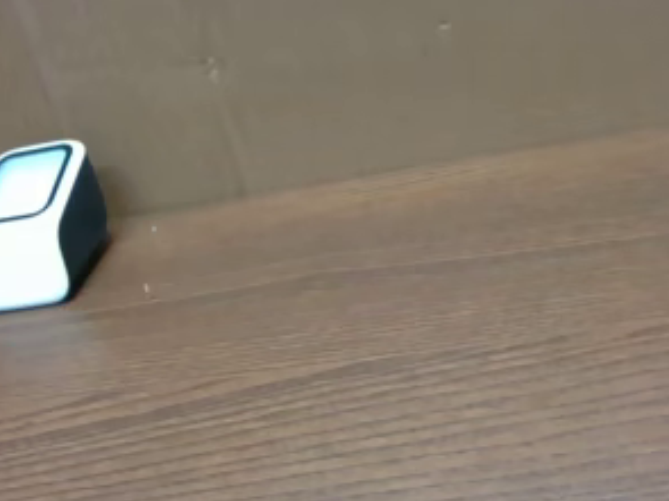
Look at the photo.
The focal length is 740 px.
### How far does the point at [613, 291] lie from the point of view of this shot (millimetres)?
423 millimetres

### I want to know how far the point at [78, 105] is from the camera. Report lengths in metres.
0.637 metres

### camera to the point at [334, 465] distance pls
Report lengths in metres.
0.353 metres

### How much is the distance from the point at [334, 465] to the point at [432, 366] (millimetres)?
81 millimetres

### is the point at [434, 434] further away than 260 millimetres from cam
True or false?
true

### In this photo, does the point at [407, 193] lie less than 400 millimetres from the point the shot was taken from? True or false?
false

